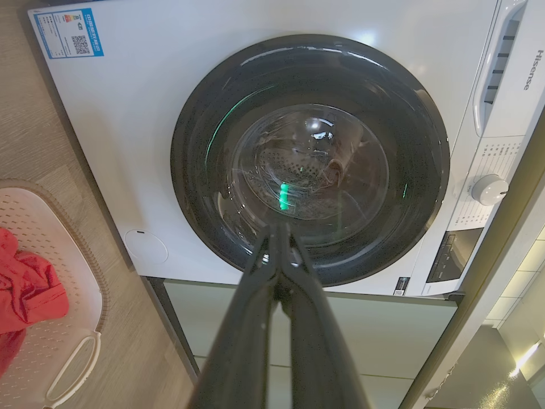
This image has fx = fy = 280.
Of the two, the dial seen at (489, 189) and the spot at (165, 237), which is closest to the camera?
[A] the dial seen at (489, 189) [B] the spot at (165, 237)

A

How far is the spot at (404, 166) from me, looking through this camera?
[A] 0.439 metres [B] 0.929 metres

A

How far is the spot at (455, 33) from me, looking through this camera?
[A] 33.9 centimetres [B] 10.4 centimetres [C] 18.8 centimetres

A

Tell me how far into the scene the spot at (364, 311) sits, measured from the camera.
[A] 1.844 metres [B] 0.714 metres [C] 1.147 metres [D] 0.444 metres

B

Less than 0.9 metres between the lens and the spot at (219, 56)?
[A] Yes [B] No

A

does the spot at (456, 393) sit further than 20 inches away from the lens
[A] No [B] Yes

B

